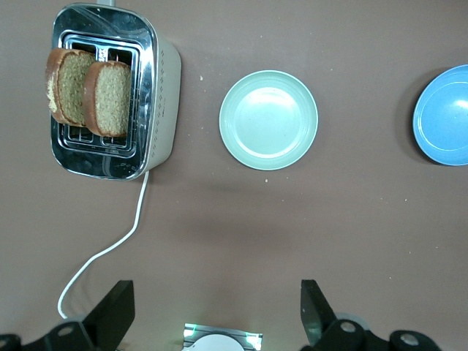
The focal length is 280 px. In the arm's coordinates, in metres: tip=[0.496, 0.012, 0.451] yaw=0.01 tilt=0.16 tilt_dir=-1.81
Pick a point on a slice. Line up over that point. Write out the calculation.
Slice: at (106, 95)
Where the gripper would land: (239, 158)
Gap right in the picture ≈ -0.176 m
Gap up in the picture ≈ 0.122 m
Picture right, in the arm's axes = (cos(yaw), sin(yaw)) = (cos(0.01), sin(0.01)) = (1.000, 0.010)
Picture up, in the arm's axes = (-sin(yaw), cos(yaw)) = (-0.010, 1.000)
Move = gap right · picture right + gap up · picture up = -0.176 · (1.000, 0.010) + 0.122 · (-0.010, 1.000) = (-0.177, 0.120) m
Target = tip + move = (0.496, 0.012) + (-0.177, 0.120) = (0.319, 0.132) m
Distance to move = √((-0.177)² + 0.120²) = 0.214 m
Already lined up (within 0.02 m)? 0.214 ≥ 0.02, so no
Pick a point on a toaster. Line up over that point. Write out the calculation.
Toaster: at (111, 32)
Where the gripper would land: (239, 158)
Gap right in the picture ≈ -0.170 m
Gap up in the picture ≈ 0.208 m
Picture right, in the arm's axes = (cos(yaw), sin(yaw)) = (cos(0.01), sin(0.01)) = (1.000, 0.010)
Picture up, in the arm's axes = (-sin(yaw), cos(yaw)) = (-0.010, 1.000)
Move = gap right · picture right + gap up · picture up = -0.170 · (1.000, 0.010) + 0.208 · (-0.010, 1.000) = (-0.172, 0.206) m
Target = tip + move = (0.496, 0.012) + (-0.172, 0.206) = (0.324, 0.218) m
Distance to move = √((-0.172)² + 0.206²) = 0.268 m
Already lined up (within 0.02 m)? 0.268 ≥ 0.02, so no
